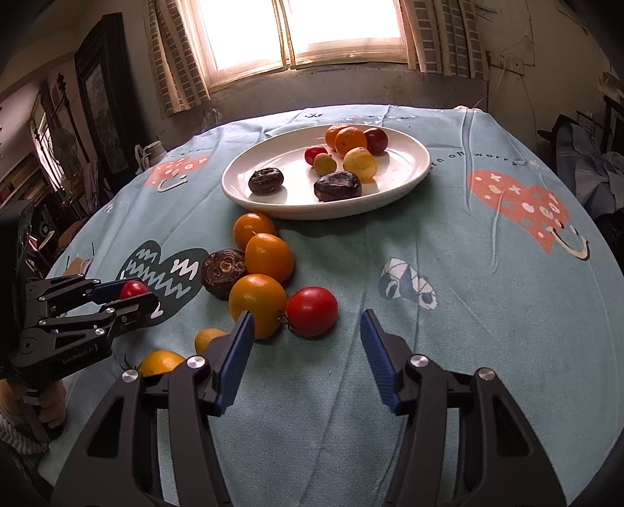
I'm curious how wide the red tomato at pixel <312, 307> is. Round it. About 3 cm.
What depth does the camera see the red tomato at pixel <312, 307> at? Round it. About 13 cm from the camera.
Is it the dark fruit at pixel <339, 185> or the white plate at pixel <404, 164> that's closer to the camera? The nearer one is the dark fruit.
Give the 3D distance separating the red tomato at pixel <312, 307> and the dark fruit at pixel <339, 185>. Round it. My estimate is 13 cm.
